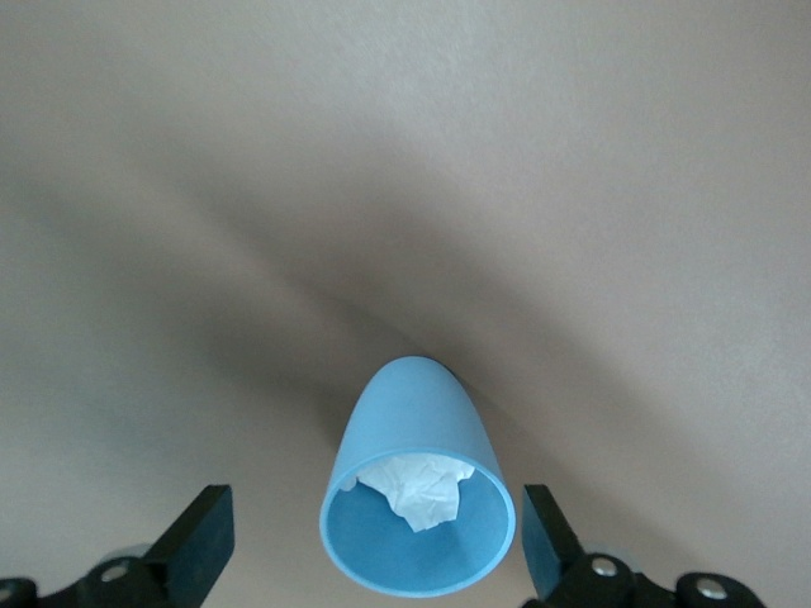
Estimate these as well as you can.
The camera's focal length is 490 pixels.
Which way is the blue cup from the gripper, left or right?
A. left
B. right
B
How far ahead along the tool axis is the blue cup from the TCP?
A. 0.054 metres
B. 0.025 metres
A
